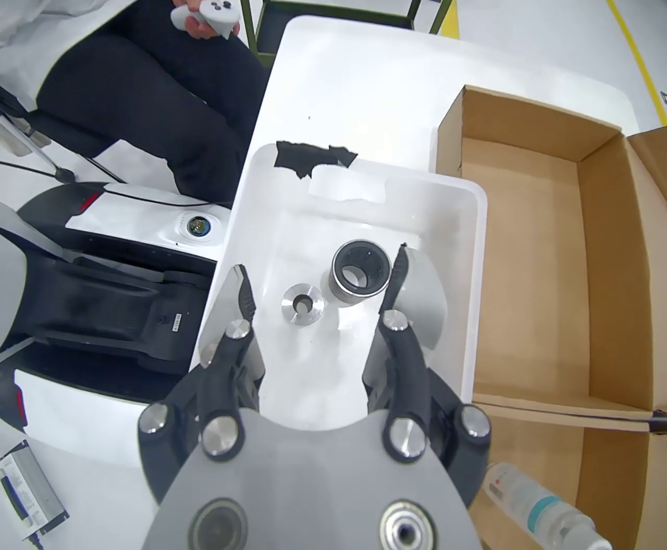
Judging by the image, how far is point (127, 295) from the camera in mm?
549

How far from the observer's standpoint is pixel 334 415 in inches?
9.80

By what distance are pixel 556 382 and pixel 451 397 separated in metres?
0.293

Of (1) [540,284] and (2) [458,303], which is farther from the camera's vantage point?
(1) [540,284]

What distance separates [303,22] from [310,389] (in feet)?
1.687

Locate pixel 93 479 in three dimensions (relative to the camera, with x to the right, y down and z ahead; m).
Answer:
(-0.476, 0.438, 0.448)

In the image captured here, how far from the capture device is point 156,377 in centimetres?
55.4

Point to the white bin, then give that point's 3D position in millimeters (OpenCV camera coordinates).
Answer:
[461,219], at (118, -40, 218)

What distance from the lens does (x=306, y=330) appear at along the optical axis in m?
0.267

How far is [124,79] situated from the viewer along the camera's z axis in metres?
0.397

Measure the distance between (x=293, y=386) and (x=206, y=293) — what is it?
42.1 centimetres

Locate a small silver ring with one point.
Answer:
[302, 304]

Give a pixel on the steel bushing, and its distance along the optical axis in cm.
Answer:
(359, 273), 24.4 cm

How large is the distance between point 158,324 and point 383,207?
57.2cm

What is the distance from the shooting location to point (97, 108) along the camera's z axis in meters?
0.404

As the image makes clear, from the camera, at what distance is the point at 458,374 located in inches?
6.97

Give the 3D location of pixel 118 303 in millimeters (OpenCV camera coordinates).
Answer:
(-468, 88, 540)

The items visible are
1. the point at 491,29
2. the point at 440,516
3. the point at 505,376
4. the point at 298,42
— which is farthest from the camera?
the point at 491,29

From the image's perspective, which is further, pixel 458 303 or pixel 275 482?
pixel 458 303

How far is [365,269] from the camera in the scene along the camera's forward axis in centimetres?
23.7
